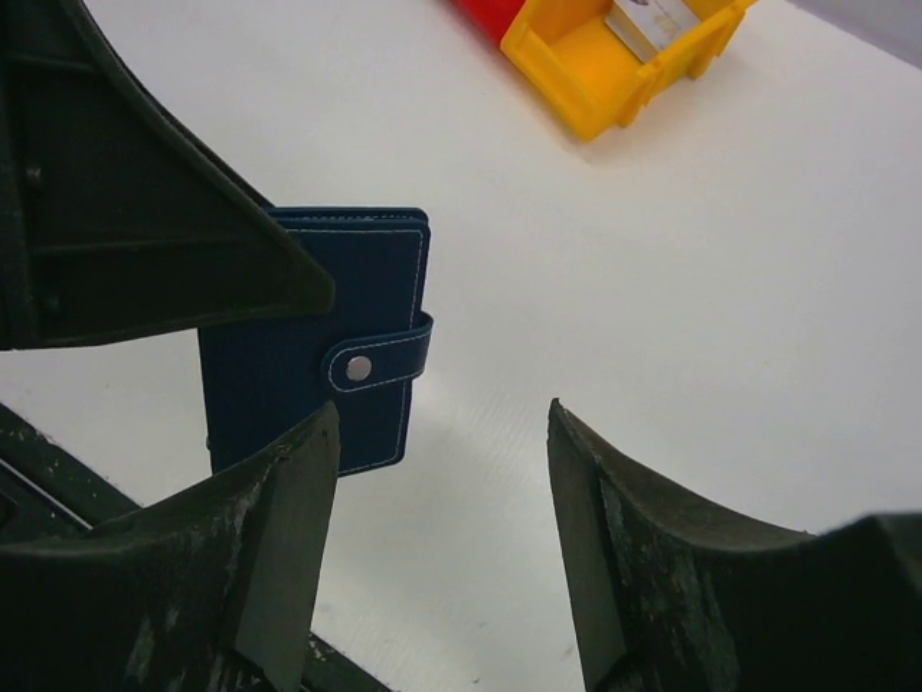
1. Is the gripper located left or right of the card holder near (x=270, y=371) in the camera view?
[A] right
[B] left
[A] right
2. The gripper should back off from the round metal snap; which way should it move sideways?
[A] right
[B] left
[A] right
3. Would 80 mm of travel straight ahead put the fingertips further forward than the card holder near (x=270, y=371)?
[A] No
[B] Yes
[B] Yes
